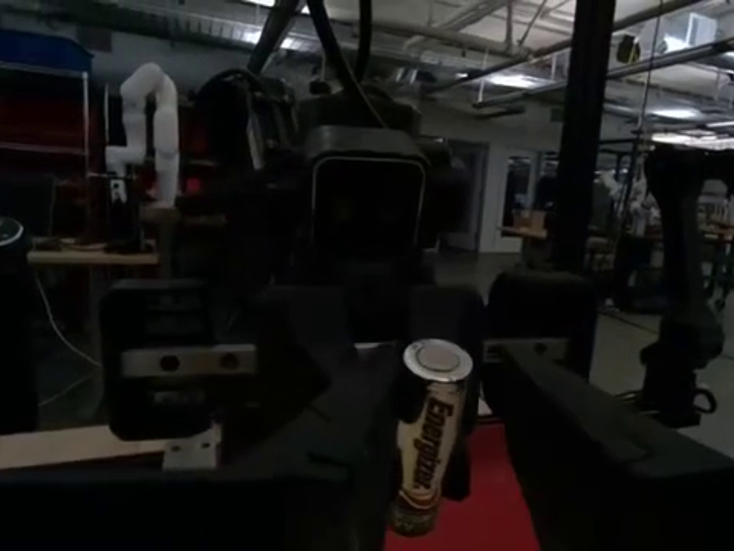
The range from the camera to the Energizer battery at x=424, y=436 is 9.9 centimetres.
From where the picture was taken, the point at x=571, y=132 is about 56.2 centimetres away.
Seen from the camera, of the point at x=26, y=268 and the point at x=205, y=288 the further one is the point at x=26, y=268.
Of the pair the point at x=12, y=158 and the point at x=315, y=184, the one farther out is the point at x=12, y=158.
The actual distance between the point at x=315, y=184 and the Energizer battery at x=424, y=436 is close to 12.0 centimetres.
The point at x=26, y=268 and the point at x=205, y=288 sit about 144.2 centimetres from each other.
In the real scene, the point at x=392, y=26 and the point at x=12, y=158 are separated by 330.5 centimetres, point to point.
